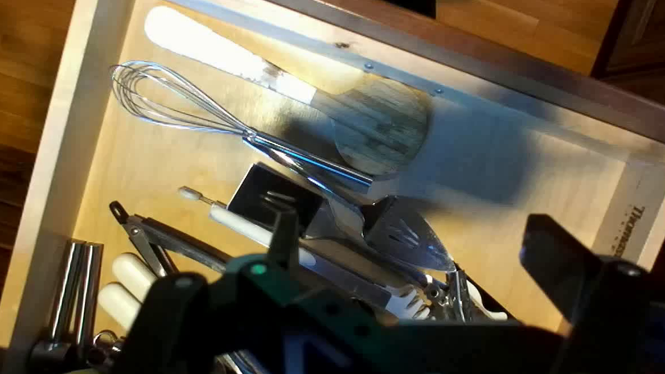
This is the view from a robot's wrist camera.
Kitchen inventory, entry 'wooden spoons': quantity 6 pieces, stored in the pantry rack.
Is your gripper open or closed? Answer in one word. Open
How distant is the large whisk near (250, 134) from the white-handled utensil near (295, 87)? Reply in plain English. ~2.6 inches
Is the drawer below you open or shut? It's open
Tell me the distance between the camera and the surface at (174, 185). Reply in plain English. 17.6 inches from the camera.
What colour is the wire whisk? Silver
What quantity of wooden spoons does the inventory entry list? The inventory entry lists 6 pieces.
